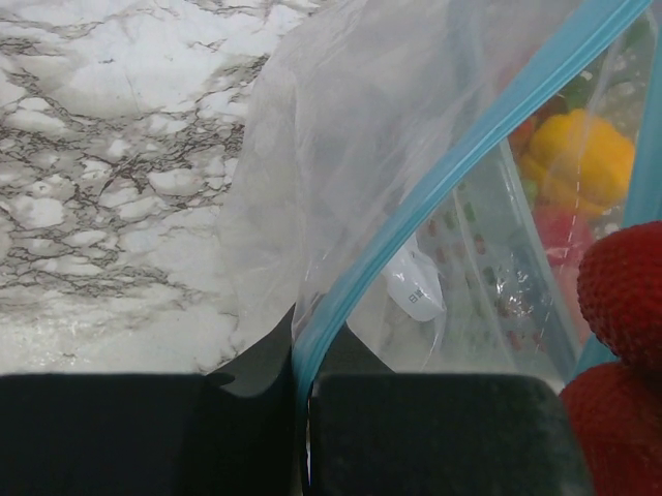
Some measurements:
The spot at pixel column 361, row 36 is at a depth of 32.7 cm.
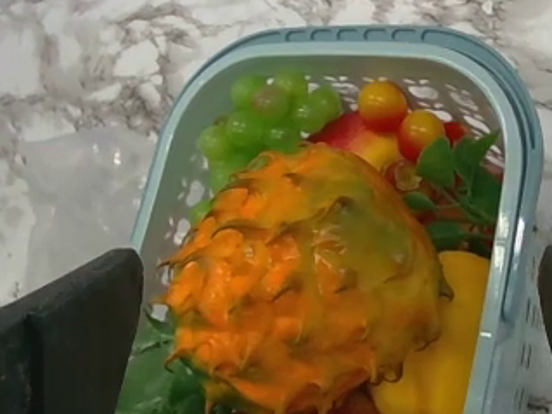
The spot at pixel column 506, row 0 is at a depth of 47.2 cm.
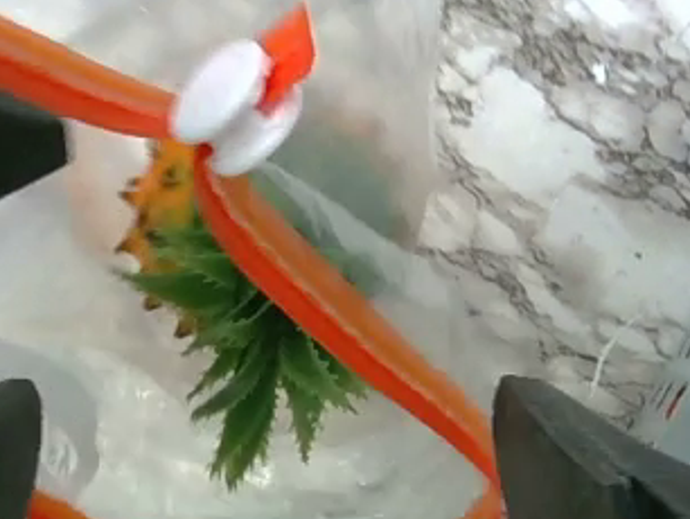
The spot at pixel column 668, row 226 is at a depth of 36.7 cm.
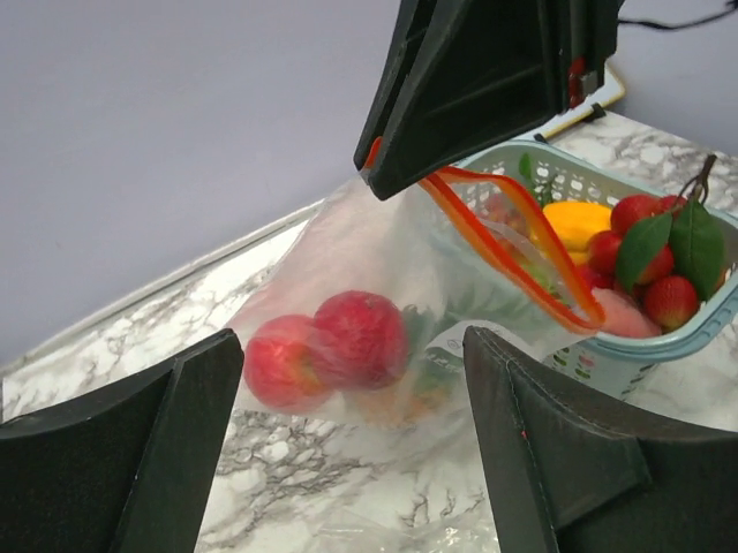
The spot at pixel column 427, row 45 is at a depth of 16.1 cm.
